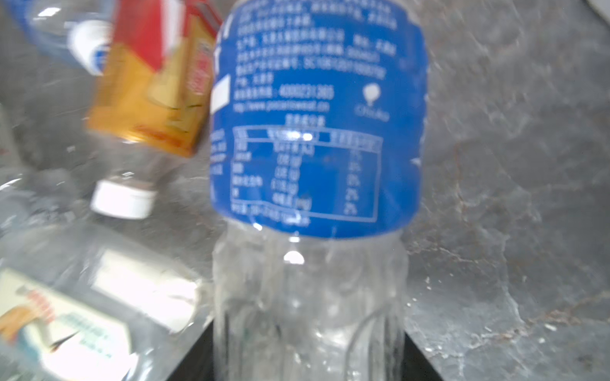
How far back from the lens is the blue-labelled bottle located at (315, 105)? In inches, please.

2.0 inches

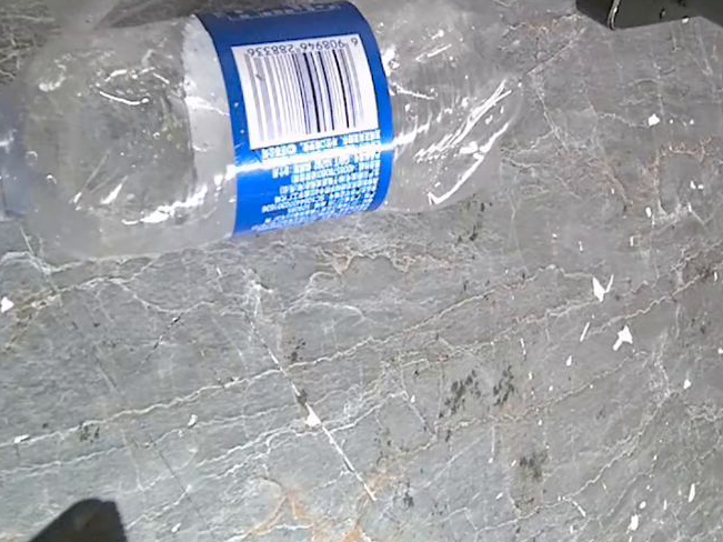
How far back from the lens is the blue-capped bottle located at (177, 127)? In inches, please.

7.1 inches

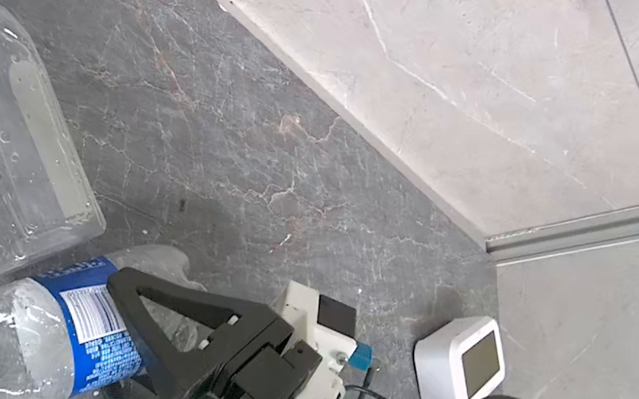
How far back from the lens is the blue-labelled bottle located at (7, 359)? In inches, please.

7.9 inches

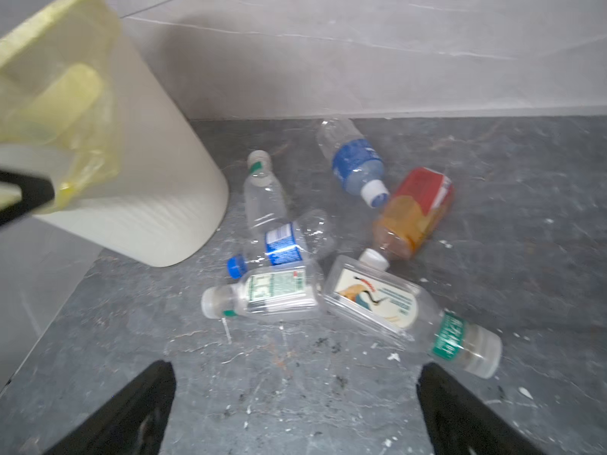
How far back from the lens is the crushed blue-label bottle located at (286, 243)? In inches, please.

13.0 inches

